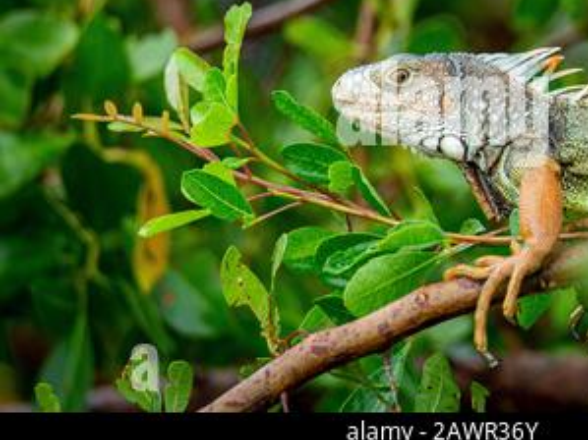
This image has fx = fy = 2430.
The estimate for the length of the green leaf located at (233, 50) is 54mm.
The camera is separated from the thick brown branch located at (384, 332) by 1166mm.
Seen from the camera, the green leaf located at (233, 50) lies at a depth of 1213mm.
